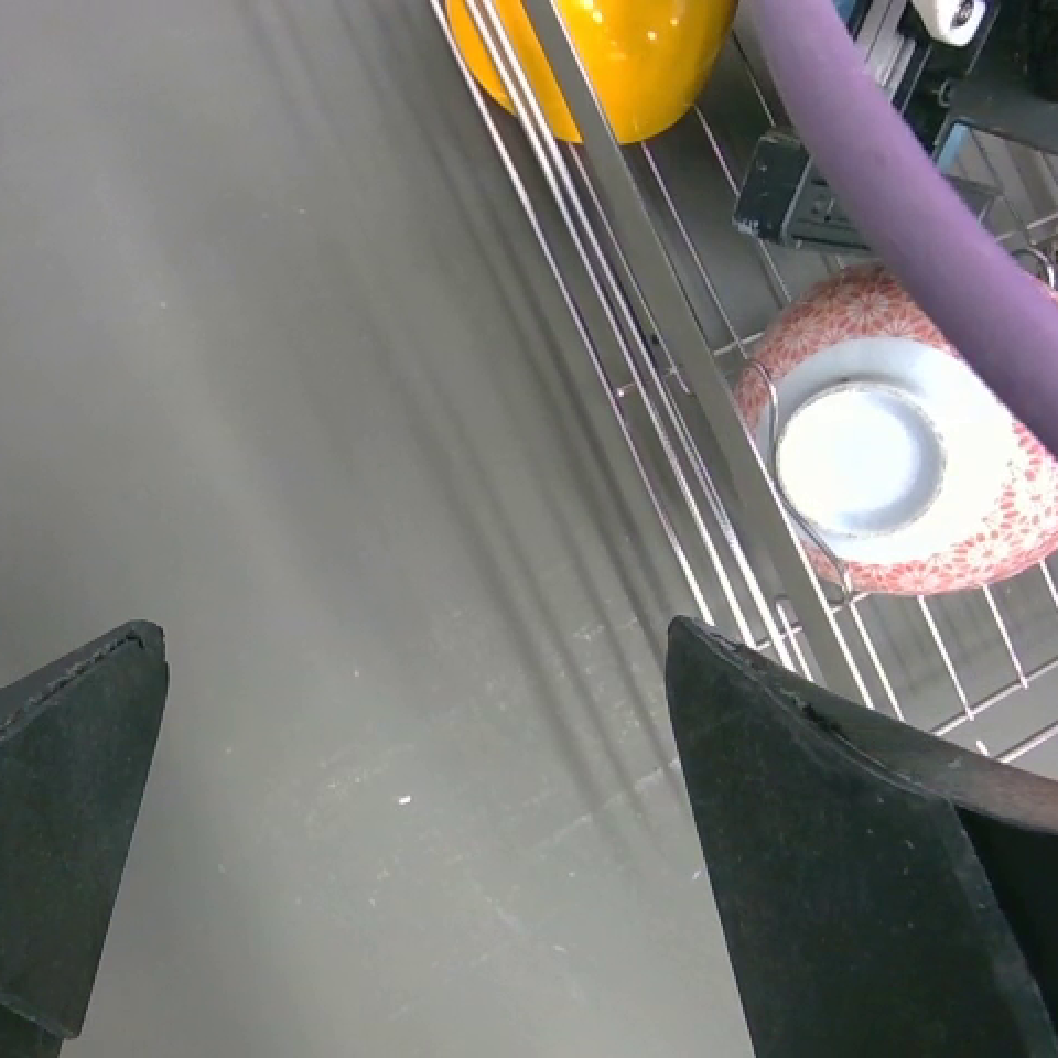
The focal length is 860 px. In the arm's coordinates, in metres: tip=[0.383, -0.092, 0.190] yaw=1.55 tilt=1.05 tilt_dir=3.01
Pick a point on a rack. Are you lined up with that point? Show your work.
Rack: at (671, 296)
Going straight down, the gripper lands at: (332, 661)
Error right in the picture ≈ 0.085 m
Error up in the picture ≈ 0.099 m
Picture right, in the arm's axes = (cos(yaw), sin(yaw)) = (cos(1.55), sin(1.55)) = (0.021, 1.000)
Picture up, in the arm's axes = (-sin(yaw), cos(yaw)) = (-1.000, 0.021)
Move = error right × picture right + error up × picture up = 0.085 × (0.021, 1.000) + 0.099 × (-1.000, 0.021) = (-0.097, 0.087) m
New position = tip + move = (0.383, -0.092) + (-0.097, 0.087) = (0.286, -0.005) m
Length of the move = √((-0.097)² + 0.087²) = 0.130 m
Lined up (within 0.02 m)? 0.130 ≥ 0.02, so no
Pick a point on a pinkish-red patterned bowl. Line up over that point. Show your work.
Pinkish-red patterned bowl: at (1039, 508)
Going straight down, the gripper lands at: (332, 661)
Error right in the picture ≈ 0.191 m
Error up in the picture ≈ 0.041 m
Picture right, in the arm's axes = (cos(yaw), sin(yaw)) = (cos(1.55), sin(1.55)) = (0.021, 1.000)
Picture up, in the arm's axes = (-sin(yaw), cos(yaw)) = (-1.000, 0.021)
Move = error right × picture right + error up × picture up = 0.191 × (0.021, 1.000) + 0.041 × (-1.000, 0.021) = (-0.037, 0.192) m
New position = tip + move = (0.383, -0.092) + (-0.037, 0.192) = (0.346, 0.100) m
Length of the move = √((-0.037)² + 0.192²) = 0.196 m
Lined up already (within 0.02 m)? 0.196 ≥ 0.02, so no
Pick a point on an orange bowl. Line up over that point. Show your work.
Orange bowl: at (646, 49)
Going straight down, the gripper lands at: (332, 661)
Error right in the picture ≈ 0.099 m
Error up in the picture ≈ 0.206 m
Picture right, in the arm's axes = (cos(yaw), sin(yaw)) = (cos(1.55), sin(1.55)) = (0.021, 1.000)
Picture up, in the arm's axes = (-sin(yaw), cos(yaw)) = (-1.000, 0.021)
Move = error right × picture right + error up × picture up = 0.099 × (0.021, 1.000) + 0.206 × (-1.000, 0.021) = (-0.204, 0.103) m
New position = tip + move = (0.383, -0.092) + (-0.204, 0.103) = (0.179, 0.011) m
Length of the move = √((-0.204)² + 0.103²) = 0.229 m
Lined up already (within 0.02 m)? 0.229 ≥ 0.02, so no
